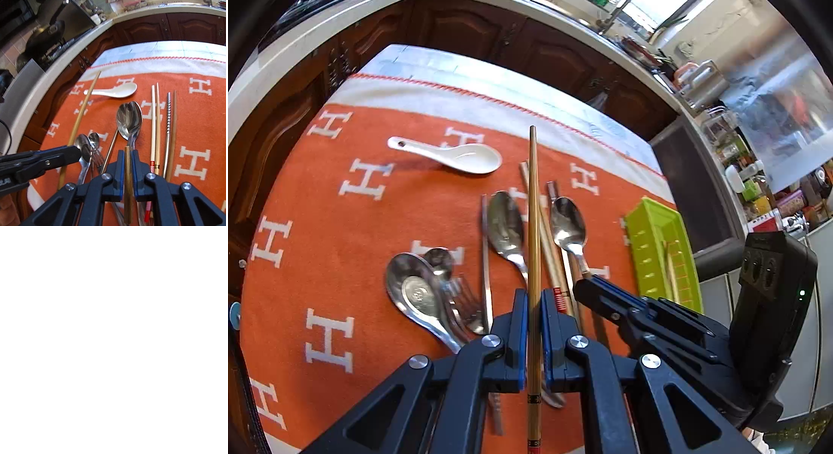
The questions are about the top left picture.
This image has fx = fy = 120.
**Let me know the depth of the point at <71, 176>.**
Its depth is about 7.8 in.

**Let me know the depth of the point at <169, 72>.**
Its depth is about 9.2 in.

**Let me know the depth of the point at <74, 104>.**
Its depth is about 13.0 in.

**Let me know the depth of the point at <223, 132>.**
Its depth is about 4.5 in.

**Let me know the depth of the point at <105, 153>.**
Its depth is about 7.6 in.

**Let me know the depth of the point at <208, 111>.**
Its depth is about 5.7 in.

